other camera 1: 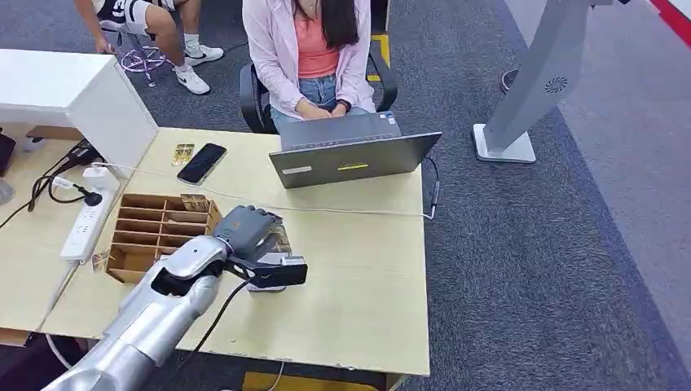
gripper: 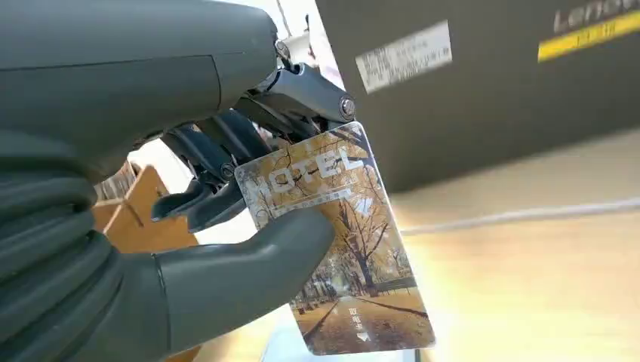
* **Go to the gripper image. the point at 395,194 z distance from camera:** 35.9 cm
